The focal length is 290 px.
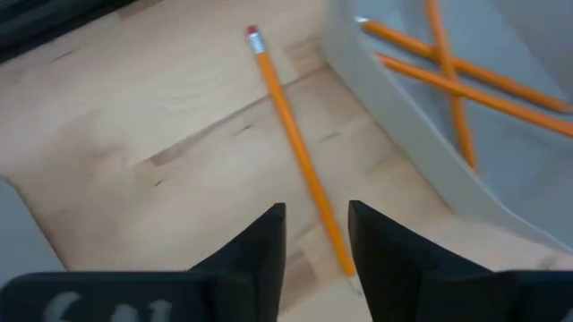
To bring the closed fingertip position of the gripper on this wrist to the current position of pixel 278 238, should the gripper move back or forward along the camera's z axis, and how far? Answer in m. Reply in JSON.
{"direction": "back", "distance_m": 0.029}

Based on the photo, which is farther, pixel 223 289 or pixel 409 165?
pixel 409 165

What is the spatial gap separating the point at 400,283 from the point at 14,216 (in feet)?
0.721

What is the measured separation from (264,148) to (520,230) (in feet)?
0.490

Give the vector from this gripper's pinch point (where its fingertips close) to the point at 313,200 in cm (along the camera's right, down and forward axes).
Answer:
(0.6, 0.5, 8.4)

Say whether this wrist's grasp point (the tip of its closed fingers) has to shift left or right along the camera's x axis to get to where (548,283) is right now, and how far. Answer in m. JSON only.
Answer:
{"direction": "right", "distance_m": 0.021}

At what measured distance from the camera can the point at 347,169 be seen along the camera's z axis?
0.197 metres

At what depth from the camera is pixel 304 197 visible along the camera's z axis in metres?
0.194

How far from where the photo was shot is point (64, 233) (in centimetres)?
17.8

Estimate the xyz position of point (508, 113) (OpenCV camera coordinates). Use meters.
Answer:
(0.147, -0.034, 0.193)

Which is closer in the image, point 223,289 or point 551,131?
point 223,289

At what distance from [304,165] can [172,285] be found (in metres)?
0.158

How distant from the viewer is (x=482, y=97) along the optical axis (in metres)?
0.186

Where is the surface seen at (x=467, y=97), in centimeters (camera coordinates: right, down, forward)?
(11.7, -4.4, 18.9)

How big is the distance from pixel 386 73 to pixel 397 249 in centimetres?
10.4

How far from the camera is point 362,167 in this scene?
198 millimetres

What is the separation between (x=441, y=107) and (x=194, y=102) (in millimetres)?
169

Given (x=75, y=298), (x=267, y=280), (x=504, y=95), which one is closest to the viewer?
(x=75, y=298)

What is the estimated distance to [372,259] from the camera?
82 millimetres

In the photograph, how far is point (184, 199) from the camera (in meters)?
0.186

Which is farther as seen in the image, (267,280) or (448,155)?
(448,155)

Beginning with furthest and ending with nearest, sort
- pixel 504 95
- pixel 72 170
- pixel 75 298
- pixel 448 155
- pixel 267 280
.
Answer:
pixel 504 95, pixel 72 170, pixel 448 155, pixel 267 280, pixel 75 298

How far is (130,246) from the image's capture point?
0.595 feet

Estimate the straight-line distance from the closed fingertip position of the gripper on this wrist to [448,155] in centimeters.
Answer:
8.9

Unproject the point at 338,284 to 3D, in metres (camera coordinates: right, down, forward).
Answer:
(0.033, 0.081, 0.193)

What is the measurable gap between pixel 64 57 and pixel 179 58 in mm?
71

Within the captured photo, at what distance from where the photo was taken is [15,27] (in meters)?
0.168
